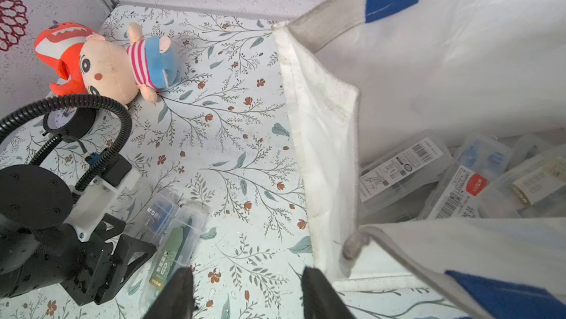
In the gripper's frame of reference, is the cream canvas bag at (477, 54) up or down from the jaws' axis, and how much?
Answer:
4.8 centimetres up
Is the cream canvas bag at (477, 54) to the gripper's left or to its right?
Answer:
Right
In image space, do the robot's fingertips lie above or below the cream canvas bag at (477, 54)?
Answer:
Below
